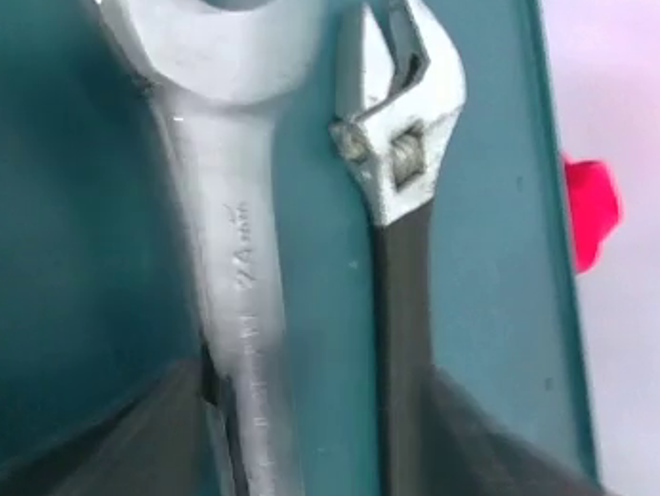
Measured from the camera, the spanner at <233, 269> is 17.6cm away.
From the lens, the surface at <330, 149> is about 20.3cm away.
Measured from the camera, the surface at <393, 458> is 21.5cm away.
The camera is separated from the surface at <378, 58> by 20.2cm.
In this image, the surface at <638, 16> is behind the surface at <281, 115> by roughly 36.6cm.
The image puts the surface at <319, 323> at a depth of 19.9cm.
